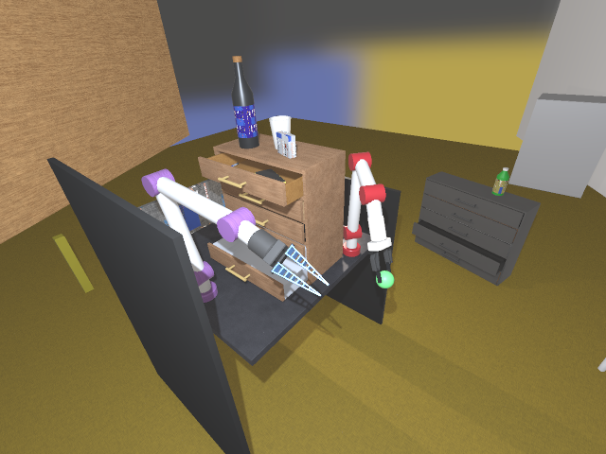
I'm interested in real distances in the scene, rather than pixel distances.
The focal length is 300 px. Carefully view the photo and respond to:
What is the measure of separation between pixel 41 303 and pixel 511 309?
3.213 metres

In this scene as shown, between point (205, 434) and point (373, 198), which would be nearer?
point (373, 198)

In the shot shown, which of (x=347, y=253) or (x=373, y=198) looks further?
(x=347, y=253)

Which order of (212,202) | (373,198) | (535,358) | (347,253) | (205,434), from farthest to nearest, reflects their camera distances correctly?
1. (535,358)
2. (205,434)
3. (347,253)
4. (373,198)
5. (212,202)

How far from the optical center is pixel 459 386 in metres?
1.525

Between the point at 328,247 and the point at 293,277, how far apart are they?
0.501 m

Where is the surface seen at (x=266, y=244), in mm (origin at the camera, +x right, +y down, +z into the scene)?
(-86, 41, 713)

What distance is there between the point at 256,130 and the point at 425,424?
1487mm

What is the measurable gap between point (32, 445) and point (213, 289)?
1.224m

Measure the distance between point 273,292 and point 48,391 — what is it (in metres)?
1.483

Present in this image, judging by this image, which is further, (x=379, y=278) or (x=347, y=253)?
(x=347, y=253)

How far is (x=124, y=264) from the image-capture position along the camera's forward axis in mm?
937

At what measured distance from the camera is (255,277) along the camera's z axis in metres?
1.132

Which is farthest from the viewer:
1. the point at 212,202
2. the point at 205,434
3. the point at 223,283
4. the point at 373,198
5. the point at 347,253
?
the point at 205,434

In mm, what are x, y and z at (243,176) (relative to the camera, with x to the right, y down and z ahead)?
(-192, -165, 982)

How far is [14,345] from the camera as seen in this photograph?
6.107 ft

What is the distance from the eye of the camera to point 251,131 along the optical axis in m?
1.103

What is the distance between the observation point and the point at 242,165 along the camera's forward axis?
48.69 inches

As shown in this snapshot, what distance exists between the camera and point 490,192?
79.69 inches

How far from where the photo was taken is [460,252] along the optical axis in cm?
215.5

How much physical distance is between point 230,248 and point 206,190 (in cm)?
34.4

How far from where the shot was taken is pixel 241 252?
1.339 meters

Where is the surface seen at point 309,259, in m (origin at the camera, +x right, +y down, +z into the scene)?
(0.022, 0.118, 1.095)
